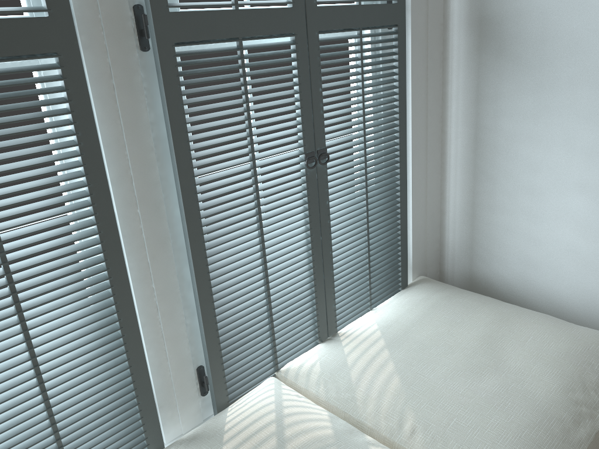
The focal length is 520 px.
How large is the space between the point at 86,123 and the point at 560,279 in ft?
5.00

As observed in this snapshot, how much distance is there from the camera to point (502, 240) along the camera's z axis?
6.05ft

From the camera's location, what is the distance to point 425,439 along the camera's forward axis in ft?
3.92

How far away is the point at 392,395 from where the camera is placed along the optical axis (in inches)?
52.1

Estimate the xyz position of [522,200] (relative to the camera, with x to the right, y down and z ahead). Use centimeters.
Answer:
(75, -8, 174)

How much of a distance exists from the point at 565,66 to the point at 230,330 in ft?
4.03

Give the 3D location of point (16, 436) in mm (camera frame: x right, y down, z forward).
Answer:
(-556, 417, 1020)

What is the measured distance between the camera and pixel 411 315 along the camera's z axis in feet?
5.39

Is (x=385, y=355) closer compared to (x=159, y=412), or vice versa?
(x=159, y=412)

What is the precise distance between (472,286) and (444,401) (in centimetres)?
80

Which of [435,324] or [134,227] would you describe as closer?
[134,227]

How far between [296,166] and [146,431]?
76 centimetres

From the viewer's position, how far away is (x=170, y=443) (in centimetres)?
134

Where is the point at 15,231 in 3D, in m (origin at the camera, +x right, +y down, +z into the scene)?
(-0.52, 0.01, 0.95)

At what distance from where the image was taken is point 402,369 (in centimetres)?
140

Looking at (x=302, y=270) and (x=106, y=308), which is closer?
(x=106, y=308)

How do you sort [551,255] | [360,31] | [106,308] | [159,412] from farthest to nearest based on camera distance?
[551,255] > [360,31] > [159,412] > [106,308]

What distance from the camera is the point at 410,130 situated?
1.77m

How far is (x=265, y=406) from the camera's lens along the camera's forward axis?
4.28 ft

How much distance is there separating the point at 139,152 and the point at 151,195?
10cm

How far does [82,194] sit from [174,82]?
0.30 metres

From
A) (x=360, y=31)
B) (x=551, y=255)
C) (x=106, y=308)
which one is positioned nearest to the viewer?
(x=106, y=308)

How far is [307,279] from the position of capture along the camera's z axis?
153cm
